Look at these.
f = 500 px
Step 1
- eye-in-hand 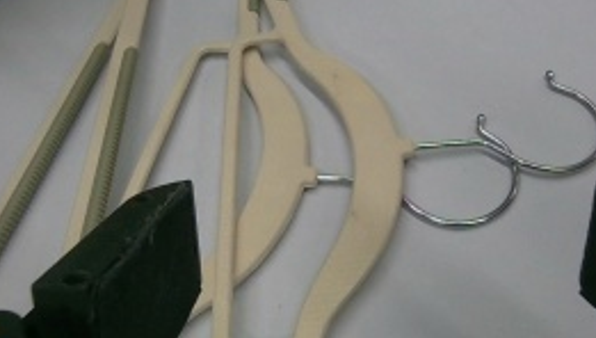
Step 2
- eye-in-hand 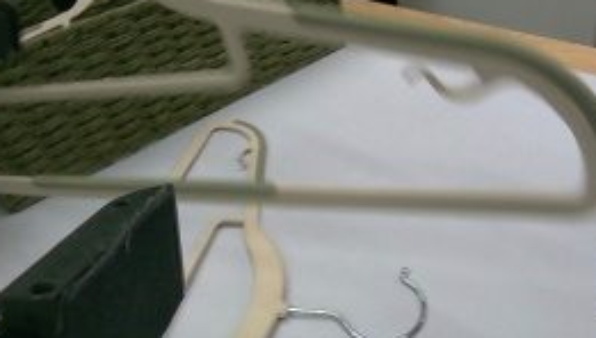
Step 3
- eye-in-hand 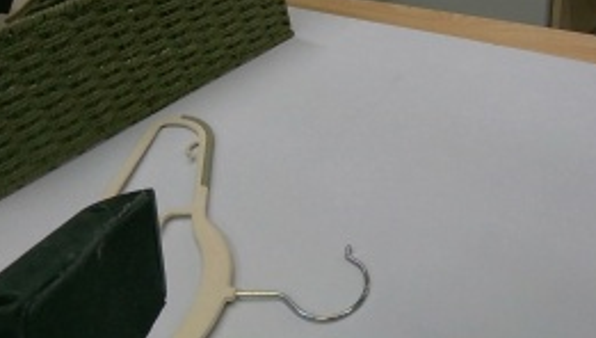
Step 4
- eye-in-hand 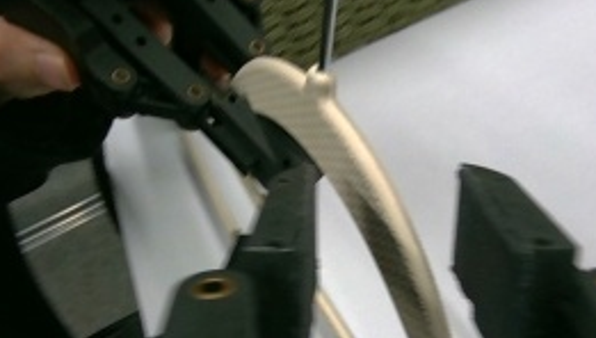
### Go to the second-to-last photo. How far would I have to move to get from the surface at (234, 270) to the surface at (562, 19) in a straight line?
1482 millimeters

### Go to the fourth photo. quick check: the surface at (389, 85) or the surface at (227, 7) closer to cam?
The surface at (227, 7)

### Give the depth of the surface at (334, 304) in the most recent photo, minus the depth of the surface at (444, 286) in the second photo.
-37 millimeters

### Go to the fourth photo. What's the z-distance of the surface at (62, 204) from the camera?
1515 millimeters

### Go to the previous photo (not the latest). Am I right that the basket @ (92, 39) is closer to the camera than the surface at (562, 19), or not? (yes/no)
Yes

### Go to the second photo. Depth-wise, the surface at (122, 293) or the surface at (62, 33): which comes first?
The surface at (122, 293)

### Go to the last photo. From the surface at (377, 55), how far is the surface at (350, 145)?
285 millimeters

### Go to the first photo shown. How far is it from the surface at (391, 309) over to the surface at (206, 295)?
64 millimeters

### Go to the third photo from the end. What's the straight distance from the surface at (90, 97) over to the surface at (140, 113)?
60 millimeters

